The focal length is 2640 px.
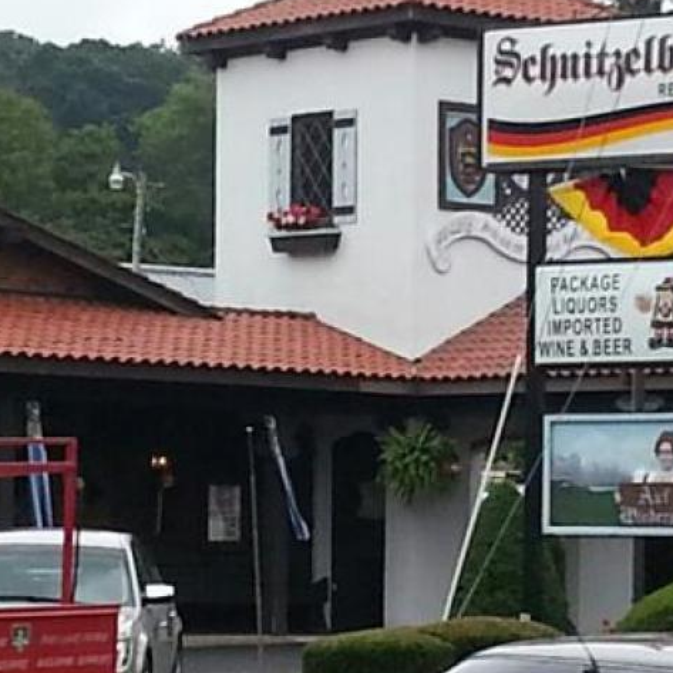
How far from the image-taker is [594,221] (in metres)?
26.7

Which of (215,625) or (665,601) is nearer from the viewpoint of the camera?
(665,601)

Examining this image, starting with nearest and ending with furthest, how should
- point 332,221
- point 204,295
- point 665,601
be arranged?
point 665,601 < point 332,221 < point 204,295

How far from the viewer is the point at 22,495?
33.6 meters

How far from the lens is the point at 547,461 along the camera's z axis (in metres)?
25.6

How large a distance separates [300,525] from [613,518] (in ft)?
29.3

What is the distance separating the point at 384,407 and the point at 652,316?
36.4 ft

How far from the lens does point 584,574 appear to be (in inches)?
1316

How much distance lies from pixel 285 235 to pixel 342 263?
105cm

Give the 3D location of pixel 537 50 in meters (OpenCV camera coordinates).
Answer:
(1.98, -2.82, 26.00)

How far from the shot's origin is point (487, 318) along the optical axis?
36558mm

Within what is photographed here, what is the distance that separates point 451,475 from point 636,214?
8.99m

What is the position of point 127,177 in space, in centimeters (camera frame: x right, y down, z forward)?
(-598, -456, 7558)

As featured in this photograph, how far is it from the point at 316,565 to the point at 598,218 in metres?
11.1

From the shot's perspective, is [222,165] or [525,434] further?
[222,165]

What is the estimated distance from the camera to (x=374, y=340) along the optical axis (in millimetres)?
36252

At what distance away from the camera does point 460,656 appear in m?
21.2

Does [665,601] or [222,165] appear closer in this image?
[665,601]

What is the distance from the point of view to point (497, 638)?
2200cm

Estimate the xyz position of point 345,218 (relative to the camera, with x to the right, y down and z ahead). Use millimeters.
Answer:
(119, -1645, 36766)

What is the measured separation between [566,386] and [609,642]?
24060mm

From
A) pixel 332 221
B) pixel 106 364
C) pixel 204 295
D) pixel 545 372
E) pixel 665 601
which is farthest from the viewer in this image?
pixel 204 295

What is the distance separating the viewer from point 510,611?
28.2 meters
